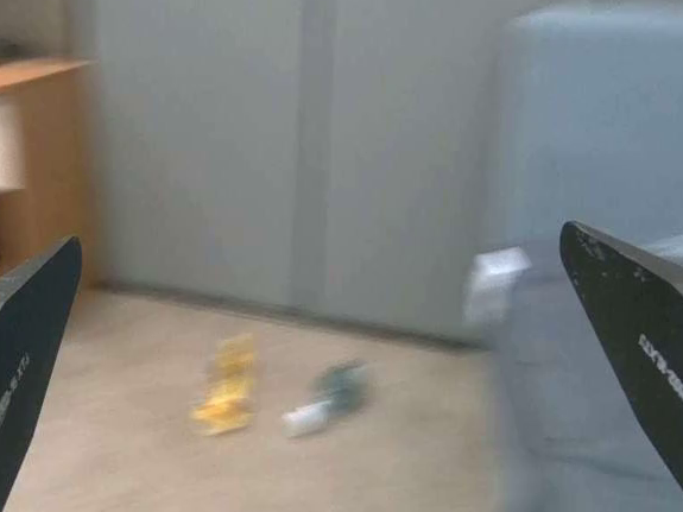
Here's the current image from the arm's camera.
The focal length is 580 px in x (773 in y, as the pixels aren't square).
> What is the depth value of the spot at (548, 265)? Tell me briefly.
About 34.6 inches.
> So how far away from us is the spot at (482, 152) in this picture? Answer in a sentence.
That's 47.4 inches.
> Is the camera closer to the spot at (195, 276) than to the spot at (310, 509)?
No.
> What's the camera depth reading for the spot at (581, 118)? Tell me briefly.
Roughly 39.4 inches.
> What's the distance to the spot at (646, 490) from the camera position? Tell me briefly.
Approximately 19.9 inches.
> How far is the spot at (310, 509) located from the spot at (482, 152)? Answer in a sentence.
I'd say 24.8 inches.
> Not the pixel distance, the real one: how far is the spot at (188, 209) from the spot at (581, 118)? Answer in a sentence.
I'd say 33.2 inches.
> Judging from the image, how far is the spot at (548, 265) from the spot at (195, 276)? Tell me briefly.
About 33.6 inches, straight-line.
